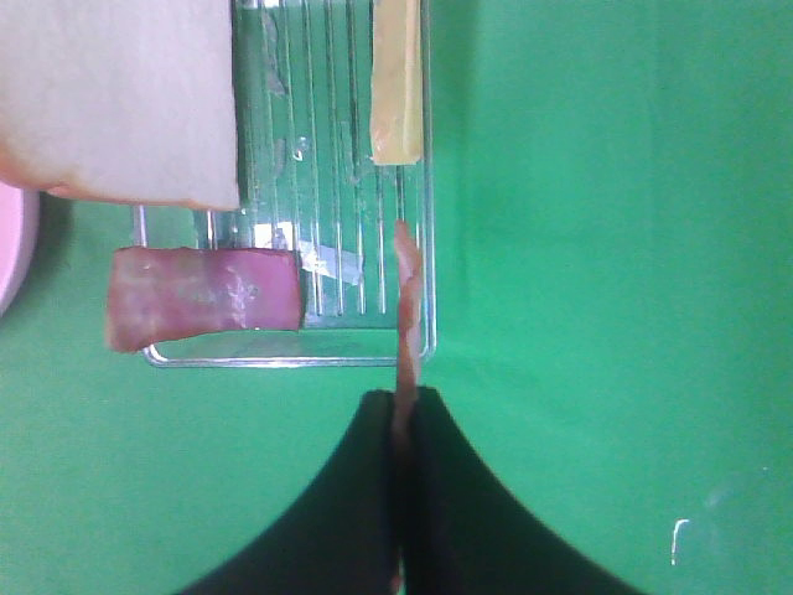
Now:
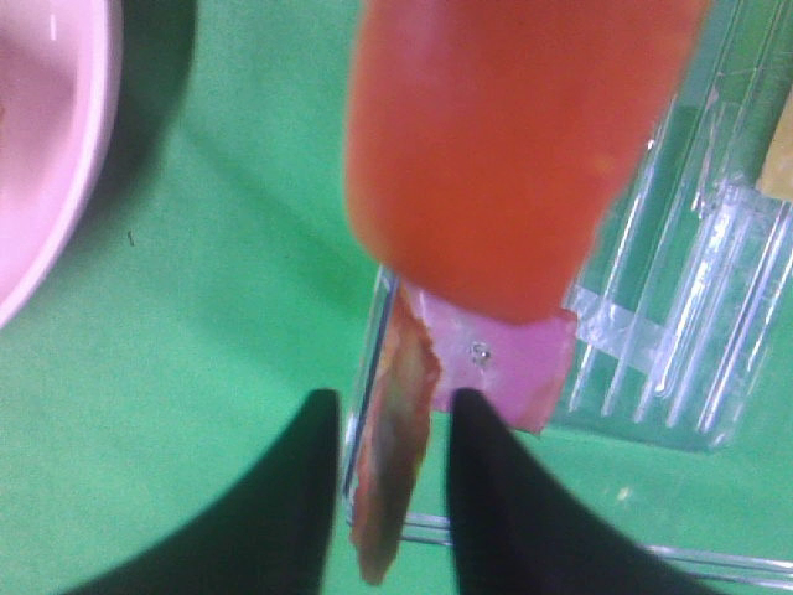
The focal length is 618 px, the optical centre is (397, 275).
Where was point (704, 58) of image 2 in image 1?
[322, 102]
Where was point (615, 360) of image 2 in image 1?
[334, 279]
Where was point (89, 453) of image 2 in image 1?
[66, 392]
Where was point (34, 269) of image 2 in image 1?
[3, 278]
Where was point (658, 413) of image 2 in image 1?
[373, 307]
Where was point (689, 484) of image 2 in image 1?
[419, 354]
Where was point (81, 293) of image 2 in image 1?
[45, 301]
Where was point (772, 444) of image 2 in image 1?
[463, 317]
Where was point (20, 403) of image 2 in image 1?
[27, 368]
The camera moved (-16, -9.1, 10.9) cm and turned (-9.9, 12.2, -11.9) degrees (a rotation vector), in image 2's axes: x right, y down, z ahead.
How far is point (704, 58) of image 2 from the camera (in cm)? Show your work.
In image 1: (322, 102)
Lens distortion: small
Without the rotation = (322, 102) rotated by (9.9, -12.2, 11.9) degrees = (228, -59)
Parallax in x = 228 - 704 = -476 px
Pixels from centre = 228 - 397 = -169 px
Depth = (focal length * move right - pixels from centre * move ahead) / parallax = (618 * (-16) - (-169) * 10.9) / (-476) = (-9888 - (-1842.1)) / (-476) = -8045.9 / (-476) = 16.9 cm
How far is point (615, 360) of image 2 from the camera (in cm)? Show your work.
In image 1: (334, 279)
Lens distortion: small
Without the rotation = (334, 279) rotated by (9.9, -12.2, 11.9) degrees = (207, 141)
Parallax in x = 207 - 615 = -408 px
Pixels from centre = 207 - 397 = -190 px
Depth = (focal length * move right - pixels from centre * move ahead) / parallax = (618 * (-16) - (-190) * 10.9) / (-408) = (-9888 - (-2071)) / (-408) = -7817 / (-408) = 19.2 cm
